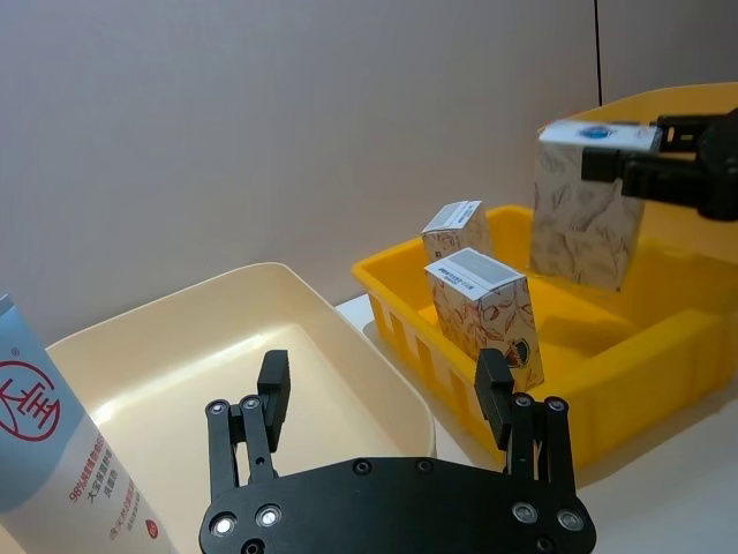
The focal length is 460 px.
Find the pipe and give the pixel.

I don't see any pipe in this image.

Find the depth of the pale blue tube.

It's about 19.1cm away.

